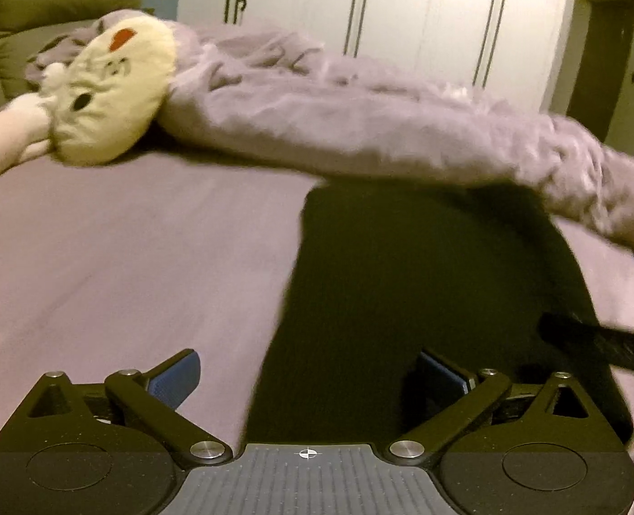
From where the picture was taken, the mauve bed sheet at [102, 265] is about 269 millimeters away.
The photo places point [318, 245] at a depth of 247 millimeters.
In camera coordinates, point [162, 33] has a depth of 438 millimeters.
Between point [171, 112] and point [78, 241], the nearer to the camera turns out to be point [78, 241].
